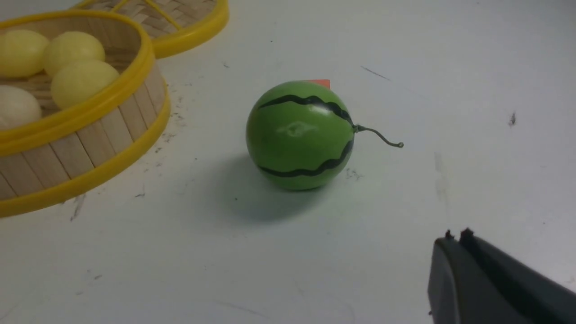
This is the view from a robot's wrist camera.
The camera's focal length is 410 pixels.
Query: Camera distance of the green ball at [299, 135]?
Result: 25.4 cm from the camera.
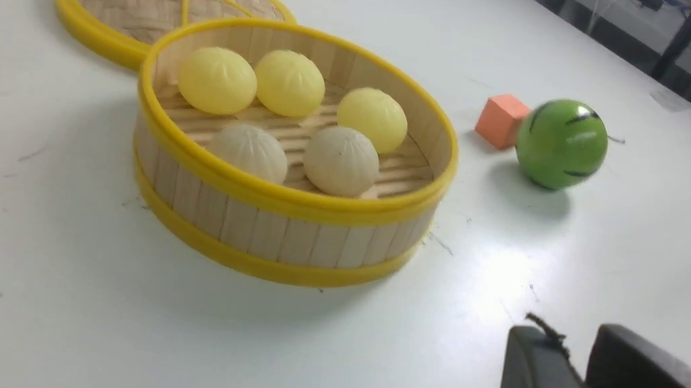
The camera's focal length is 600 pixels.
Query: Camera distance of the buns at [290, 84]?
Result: 45.0 cm from the camera.
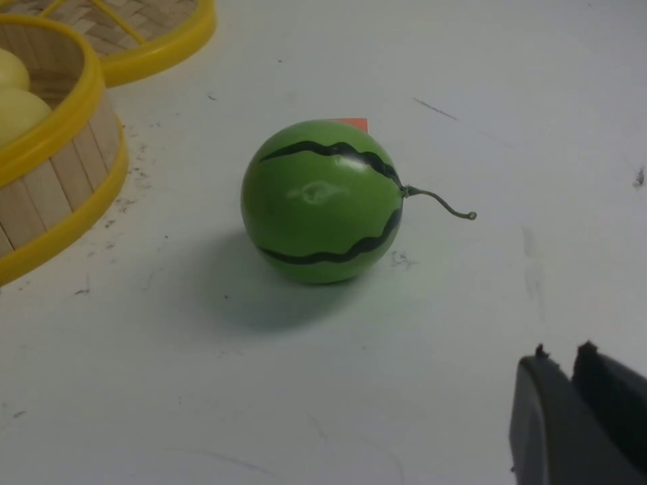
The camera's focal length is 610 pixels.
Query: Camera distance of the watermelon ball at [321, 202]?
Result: 25.5 cm from the camera.
